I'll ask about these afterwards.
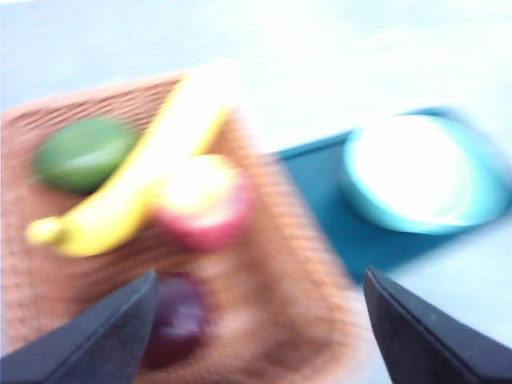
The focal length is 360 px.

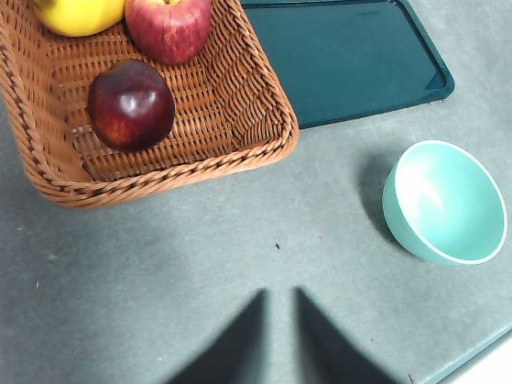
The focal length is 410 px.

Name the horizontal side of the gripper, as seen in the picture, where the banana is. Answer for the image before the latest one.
left
